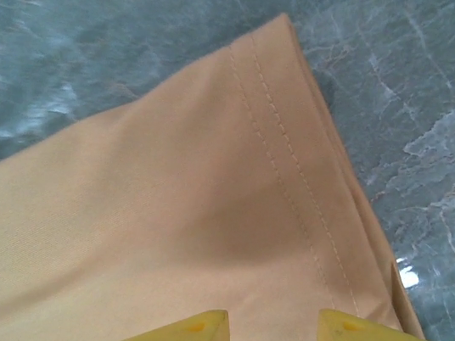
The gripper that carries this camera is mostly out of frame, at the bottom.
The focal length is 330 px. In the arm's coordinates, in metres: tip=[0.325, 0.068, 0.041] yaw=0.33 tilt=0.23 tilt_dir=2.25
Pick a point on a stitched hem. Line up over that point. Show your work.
Stitched hem: pixel (286, 177)
Where the gripper would land: (278, 292)
Offset right in the image ≈ 0.002 m
Offset up in the image ≈ 0.040 m
Image right, in the arm's axes = (cos(yaw), sin(yaw)) = (cos(0.33), sin(0.33)) = (0.946, 0.324)
Image up, in the arm's axes = (-sin(yaw), cos(yaw)) = (-0.324, 0.946)
Move = offset right * image right + offset up * image up = 0.002 * (0.946, 0.324) + 0.040 * (-0.324, 0.946) = (-0.011, 0.038) m
New position = tip + move = (0.325, 0.068) + (-0.011, 0.038) = (0.314, 0.106) m
Length of the move = sqrt((-0.011)^2 + 0.038^2) = 0.040 m
Lined up before the move (within 0.02 m)? 0.040 >= 0.02, so no
